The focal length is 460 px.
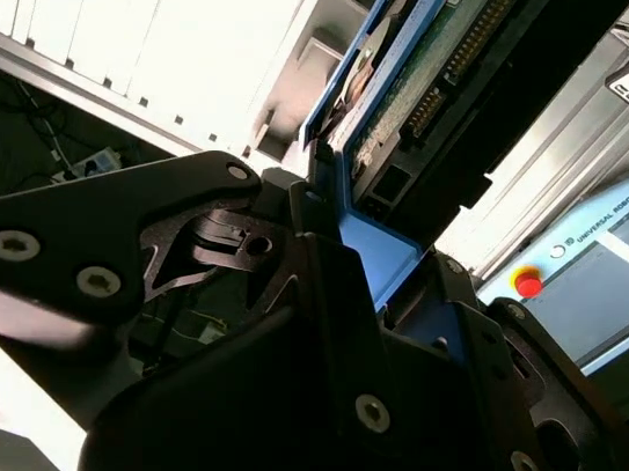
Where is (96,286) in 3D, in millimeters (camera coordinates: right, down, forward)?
(-32, 8, 69)

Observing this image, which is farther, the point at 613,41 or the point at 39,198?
the point at 613,41

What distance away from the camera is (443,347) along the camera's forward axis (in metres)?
0.10

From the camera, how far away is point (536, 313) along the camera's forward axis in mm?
575

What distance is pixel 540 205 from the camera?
53.2cm

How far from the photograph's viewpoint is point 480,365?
0.290ft

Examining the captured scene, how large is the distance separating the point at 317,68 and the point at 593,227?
352mm

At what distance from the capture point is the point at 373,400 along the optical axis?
69 mm

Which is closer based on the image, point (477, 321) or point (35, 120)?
point (477, 321)

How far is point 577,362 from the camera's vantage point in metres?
0.62

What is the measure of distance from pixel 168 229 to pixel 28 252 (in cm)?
2.7

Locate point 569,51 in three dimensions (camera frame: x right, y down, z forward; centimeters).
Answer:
(5.8, -4.2, 10.1)

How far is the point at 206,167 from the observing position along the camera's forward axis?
0.11m

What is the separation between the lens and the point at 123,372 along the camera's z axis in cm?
6.9

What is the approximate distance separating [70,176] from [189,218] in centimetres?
152.8

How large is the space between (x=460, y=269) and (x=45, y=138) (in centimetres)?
154.7

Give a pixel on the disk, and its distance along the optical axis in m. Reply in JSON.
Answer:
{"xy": [478, 57], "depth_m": 0.107}

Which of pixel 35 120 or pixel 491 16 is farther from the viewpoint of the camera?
pixel 35 120
